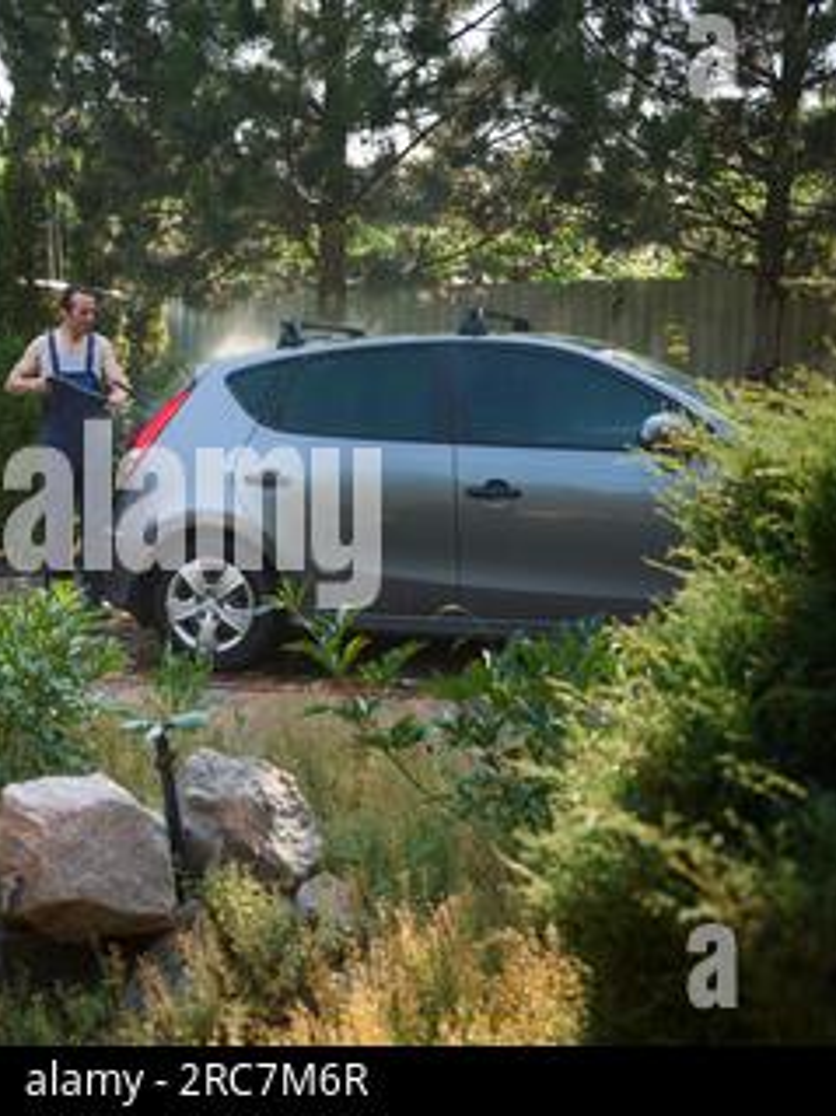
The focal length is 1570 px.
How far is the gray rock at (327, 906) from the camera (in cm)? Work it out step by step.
Opposite edges: (293, 902), (359, 902)
True size ≈ 16.7 cm
Apparent size = 359 - 293 = 66 px
Depth = focal length × true size / apparent size = 1570 × 16.7 / 66 = 397.3 cm
